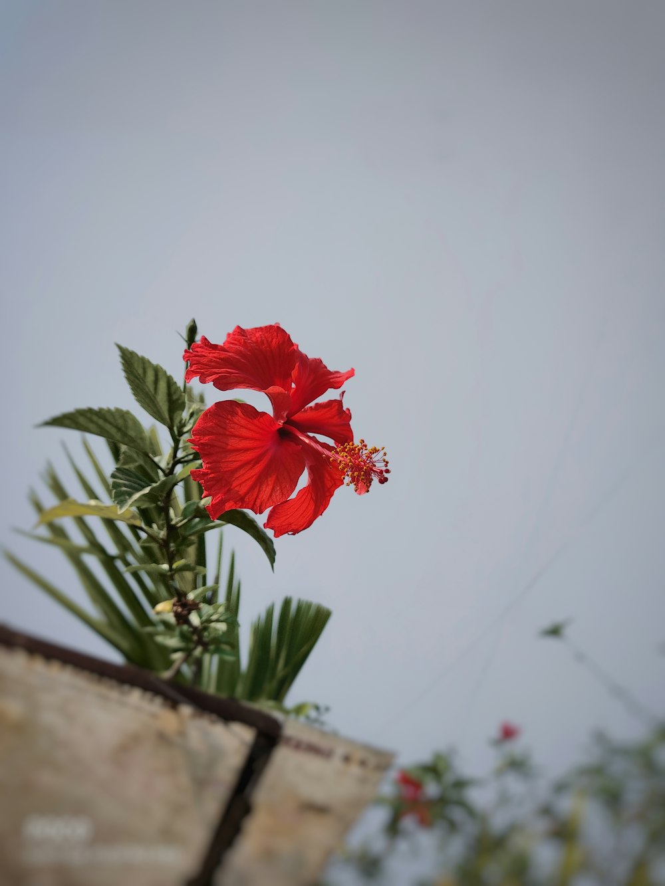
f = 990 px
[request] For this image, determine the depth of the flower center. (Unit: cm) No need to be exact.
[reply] Approximately 53 centimetres.
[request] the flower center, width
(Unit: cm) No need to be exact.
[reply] 2 centimetres or so.
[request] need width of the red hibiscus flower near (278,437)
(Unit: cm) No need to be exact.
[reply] About 11 centimetres across.
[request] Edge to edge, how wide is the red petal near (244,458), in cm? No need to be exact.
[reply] roughly 5 centimetres
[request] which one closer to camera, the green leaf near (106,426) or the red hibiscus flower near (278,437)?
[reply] the green leaf
